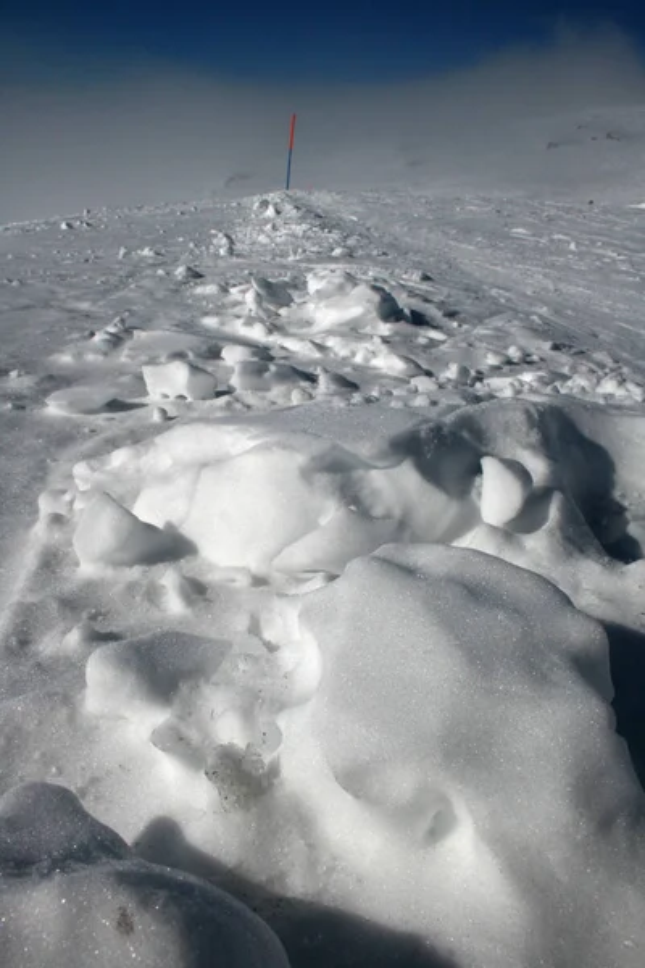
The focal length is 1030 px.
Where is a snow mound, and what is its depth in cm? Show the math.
Position in the image: (286, 497)
Edges: (76, 475), (476, 510)
Size in the image = √((476 − 76)² + (510 − 475)²) = 402 px
Actual size ≈ 85.2 cm
Distance = focal length × actual size ÷ size in the image = 1030 × 85.2 ÷ 402 = 218.3 cm
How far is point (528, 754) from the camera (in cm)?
158.5
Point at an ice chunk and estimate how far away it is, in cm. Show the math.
Position in the image: (121, 536)
Edges: (78, 525), (184, 550)
Size in the image = √((184 − 78)² + (550 − 525)²) = 109 px
Actual size ≈ 22.9 cm
Distance = focal length × actual size ÷ size in the image = 1030 × 22.9 ÷ 109 = 216.4 cm
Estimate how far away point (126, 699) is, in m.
1.786
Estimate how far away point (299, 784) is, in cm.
166.3
